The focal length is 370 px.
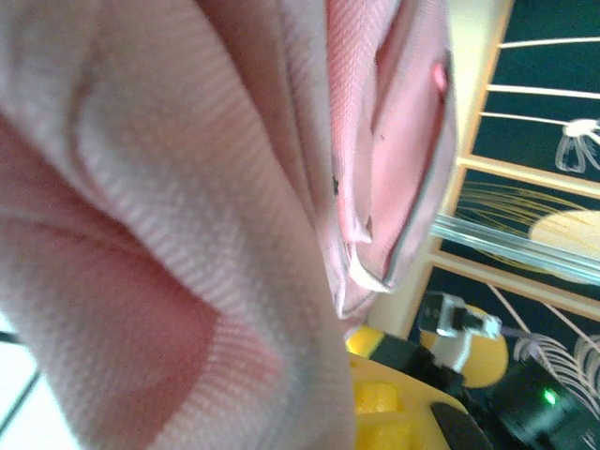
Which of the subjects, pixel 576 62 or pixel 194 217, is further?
pixel 576 62

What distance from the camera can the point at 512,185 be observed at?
2.312 ft

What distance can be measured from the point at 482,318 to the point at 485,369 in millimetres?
533

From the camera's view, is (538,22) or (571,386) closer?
(538,22)

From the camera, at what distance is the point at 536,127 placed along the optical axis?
1.853ft

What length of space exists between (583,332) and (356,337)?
0.711m

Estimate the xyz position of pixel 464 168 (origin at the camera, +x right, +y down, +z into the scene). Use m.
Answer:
(0.327, -0.116, 0.725)

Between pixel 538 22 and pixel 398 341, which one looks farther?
pixel 538 22

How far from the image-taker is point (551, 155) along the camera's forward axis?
0.599 m

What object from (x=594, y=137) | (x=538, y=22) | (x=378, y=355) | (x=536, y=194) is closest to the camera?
(x=378, y=355)

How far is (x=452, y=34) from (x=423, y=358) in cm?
41.8

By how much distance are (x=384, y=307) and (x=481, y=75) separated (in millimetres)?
536

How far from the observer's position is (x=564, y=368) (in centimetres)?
75.8

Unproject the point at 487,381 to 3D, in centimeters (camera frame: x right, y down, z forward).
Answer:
(39.8, 32.4, 77.5)

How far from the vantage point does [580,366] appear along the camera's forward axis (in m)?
0.754

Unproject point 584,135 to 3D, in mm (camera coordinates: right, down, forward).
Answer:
(422, -135, 541)

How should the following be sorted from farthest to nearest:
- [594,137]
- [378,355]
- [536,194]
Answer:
1. [536,194]
2. [594,137]
3. [378,355]

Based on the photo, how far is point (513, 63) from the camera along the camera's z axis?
0.493 meters

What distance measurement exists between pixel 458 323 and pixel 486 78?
37.2cm

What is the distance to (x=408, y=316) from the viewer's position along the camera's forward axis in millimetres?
857

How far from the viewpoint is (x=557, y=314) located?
0.802m

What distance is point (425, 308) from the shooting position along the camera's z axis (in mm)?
397

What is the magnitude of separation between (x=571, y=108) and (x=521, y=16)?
0.162m
